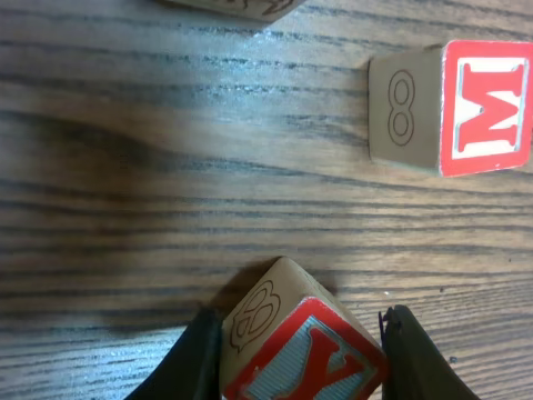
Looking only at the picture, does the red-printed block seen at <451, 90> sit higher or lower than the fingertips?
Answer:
The red-printed block seen at <451, 90> is higher in the picture.
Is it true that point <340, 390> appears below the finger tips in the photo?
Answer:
Yes.
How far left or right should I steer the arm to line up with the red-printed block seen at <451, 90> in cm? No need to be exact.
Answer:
About 4 centimeters to the right.
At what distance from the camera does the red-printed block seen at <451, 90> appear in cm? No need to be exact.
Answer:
Looks like 8 centimeters.
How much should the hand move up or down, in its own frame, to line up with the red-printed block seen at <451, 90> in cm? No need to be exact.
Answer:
Around 6 centimeters up, I think.
